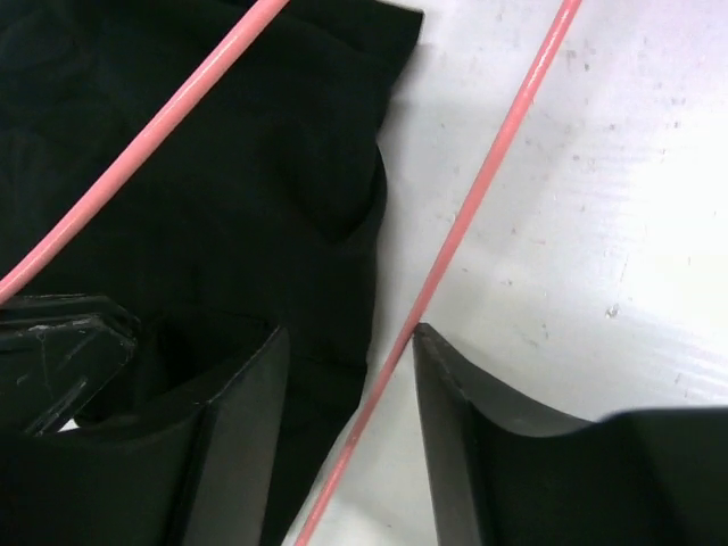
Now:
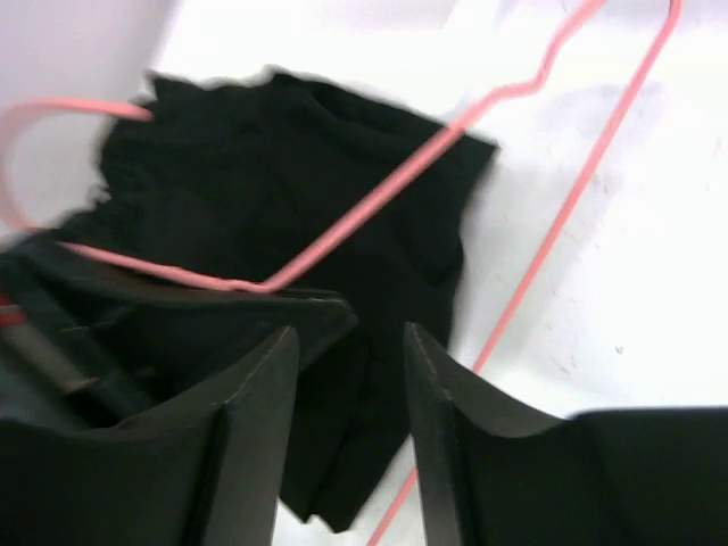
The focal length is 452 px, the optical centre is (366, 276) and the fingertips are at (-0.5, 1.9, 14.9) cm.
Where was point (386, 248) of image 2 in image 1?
[261, 191]
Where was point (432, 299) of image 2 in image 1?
[334, 260]
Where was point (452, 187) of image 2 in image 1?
[362, 89]
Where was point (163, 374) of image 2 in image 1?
out of view
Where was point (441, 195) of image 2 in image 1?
[345, 102]
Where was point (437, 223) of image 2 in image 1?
[339, 143]
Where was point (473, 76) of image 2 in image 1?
out of view
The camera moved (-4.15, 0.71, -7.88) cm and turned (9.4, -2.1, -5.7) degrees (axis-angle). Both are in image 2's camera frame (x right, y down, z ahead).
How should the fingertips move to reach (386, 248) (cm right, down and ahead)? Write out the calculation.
Same point in image 1: (261, 191)
Lens distortion: small
Without the rotation = (261, 191) rotated by (-9.4, 2.1, 5.7) degrees = (285, 257)
Disparity in x = 285 - 386 = -101 px
Pixels from centre = 285 - 366 = -81 px
Depth = (focal length * move right - pixels from centre * move ahead) / disparity = (452 * (-4.15) - (-81) * (-7.88)) / (-101) = (-1875.8 - 638.28) / (-101) = -2514.08 / (-101) = 24.9 cm
Right of the camera = (x - centre x) * depth / focal length = (386 - 366) * 24.9 / 452 = 1.1 cm
Down from the camera = (y - centre y) * depth / focal length = (248 - 276) * 24.9 / 452 = -1.5 cm
Offset = (right, down, depth) - fingertips = (1.1, -1.5, 24.9) - (-0.5, 1.9, 14.9) = (1.6, -3.4, 10.0) cm
Would closing now pinch that exact spot? no
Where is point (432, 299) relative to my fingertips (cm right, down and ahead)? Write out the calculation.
Same point in image 1: (334, 260)
Lens distortion: small
Without the rotation = (334, 260) rotated by (-9.4, 2.1, 5.7) degrees = (349, 332)
Disparity in x = 349 - 432 = -83 px
Pixels from centre = 349 - 366 = -17 px
Depth = (focal length * move right - pixels from centre * move ahead) / disparity = (452 * (-4.15) - (-17) * (-7.88)) / (-83) = (-1875.8 - 133.96) / (-83) = -2009.76 / (-83) = 24.2 cm
Right of the camera = (x - centre x) * depth / focal length = (432 - 366) * 24.2 / 452 = 3.5 cm
Down from the camera = (y - centre y) * depth / focal length = (299 - 276) * 24.2 / 452 = 1.2 cm
Offset = (right, down, depth) - fingertips = (3.5, 1.2, 24.2) - (-0.5, 1.9, 14.9) = (4.0, -0.7, 9.3) cm
Would closing now pinch that exact spot? no
